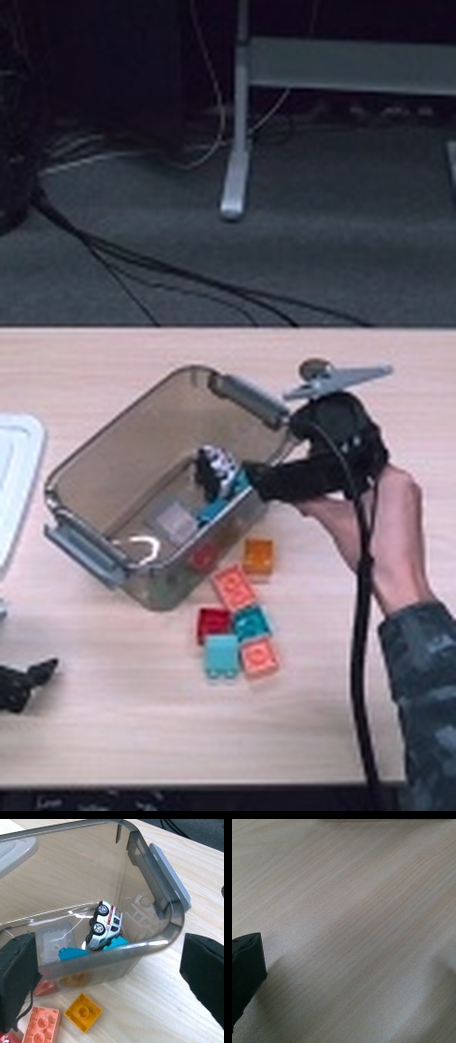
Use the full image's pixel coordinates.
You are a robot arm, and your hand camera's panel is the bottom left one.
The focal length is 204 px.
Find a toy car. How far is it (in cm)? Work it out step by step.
Pixel: (104, 924)
Edges: (90, 924), (121, 931)
Size in the image = sqrt((121 - 90)^2 + (931 - 924)^2) = 32 px
True size: about 4.1 cm
Depth = focal length * true size / size in the image = 204 * 4.1 / 32 = 26.1 cm
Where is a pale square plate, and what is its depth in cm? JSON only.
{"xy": [53, 939], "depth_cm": 29.4}
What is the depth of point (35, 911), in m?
0.320
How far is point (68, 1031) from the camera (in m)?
0.238
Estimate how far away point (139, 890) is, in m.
0.219
